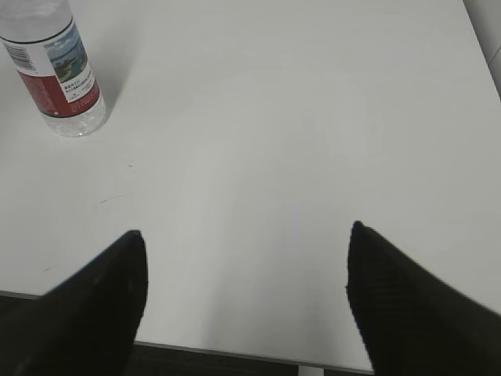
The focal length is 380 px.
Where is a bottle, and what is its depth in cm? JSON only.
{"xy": [59, 74], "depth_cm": 35.3}
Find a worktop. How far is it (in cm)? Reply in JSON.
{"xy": [297, 117], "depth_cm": 45.9}
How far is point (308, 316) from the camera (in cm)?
32.7
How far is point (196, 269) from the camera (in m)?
0.345
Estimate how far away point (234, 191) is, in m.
0.394
